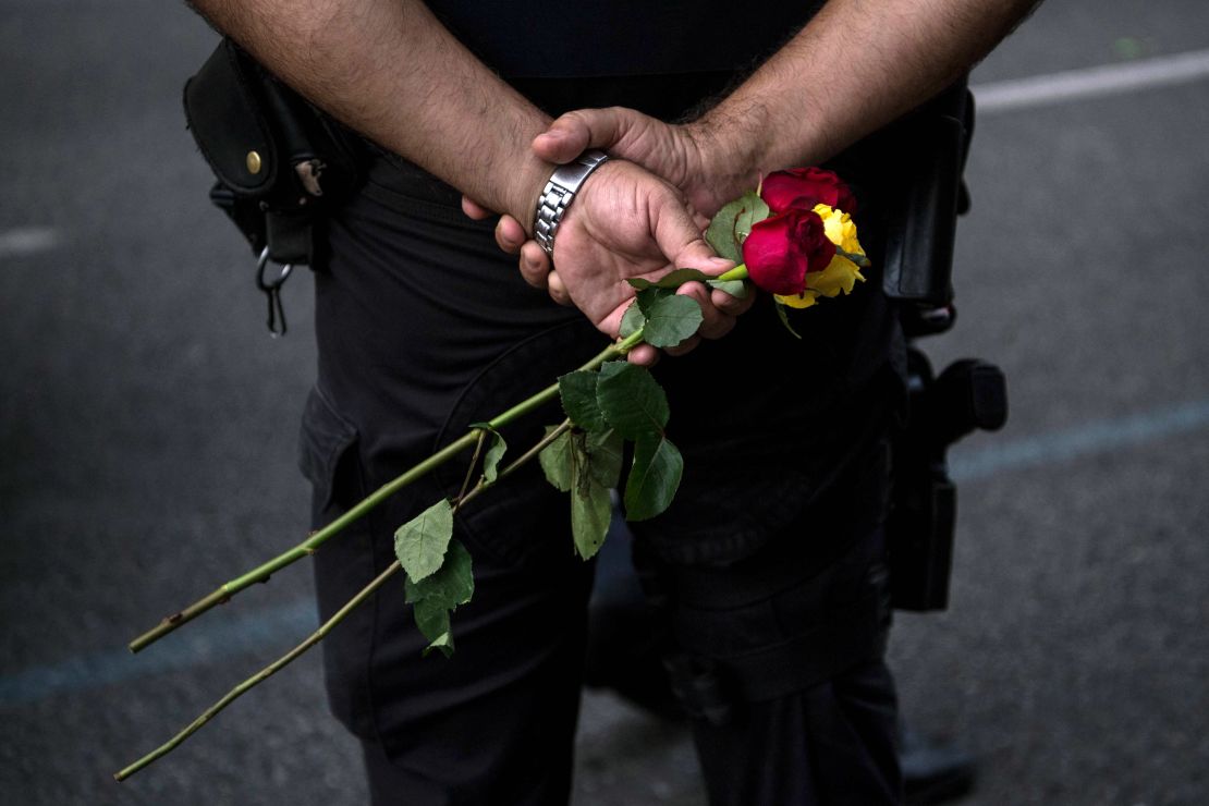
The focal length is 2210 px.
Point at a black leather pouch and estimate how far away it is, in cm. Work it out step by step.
Position in the image: (270, 155)
Edges: (211, 53), (320, 266)
Span in the image = √((320 - 211)² + (266 - 53)²) = 239 px
Physical span ≈ 15.4 cm
Depth = focal length · physical span / span in the image = 2210 · 15.4 / 239 = 142.4 cm
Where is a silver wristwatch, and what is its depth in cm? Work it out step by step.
Position in the image: (562, 195)
Edges: (536, 239), (590, 149)
Span in the image = √((590 - 536)² + (239 - 149)²) = 105 px
Physical span ≈ 6.2 cm
Depth = focal length · physical span / span in the image = 2210 · 6.2 / 105 = 130.5 cm
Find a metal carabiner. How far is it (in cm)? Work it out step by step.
Position in the image: (273, 291)
Edges: (267, 246), (278, 334)
Span in the image = √((278 - 267)² + (334 - 246)²) = 89 px
Physical span ≈ 6.2 cm
Depth = focal length · physical span / span in the image = 2210 · 6.2 / 89 = 154.0 cm
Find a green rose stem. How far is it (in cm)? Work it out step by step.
Position in the image: (365, 504)
Edges: (133, 649), (640, 333)
Span in the image = √((640 - 133)² + (649 - 333)²) = 597 px
Physical span ≈ 34.7 cm
Depth = focal length · physical span / span in the image = 2210 · 34.7 / 597 = 128.5 cm
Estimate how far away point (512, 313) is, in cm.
141.1
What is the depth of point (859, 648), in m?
1.55
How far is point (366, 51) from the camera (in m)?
1.29
